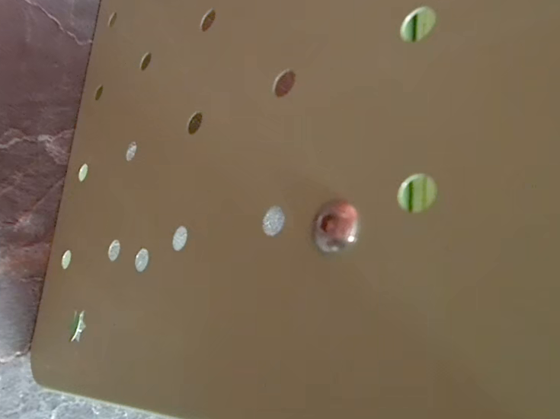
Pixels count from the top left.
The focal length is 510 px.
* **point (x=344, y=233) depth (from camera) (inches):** 4
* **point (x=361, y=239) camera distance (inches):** 4
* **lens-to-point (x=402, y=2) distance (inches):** 4
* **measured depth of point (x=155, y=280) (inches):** 5
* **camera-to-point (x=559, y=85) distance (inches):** 3
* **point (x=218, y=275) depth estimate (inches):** 4
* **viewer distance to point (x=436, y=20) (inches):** 4
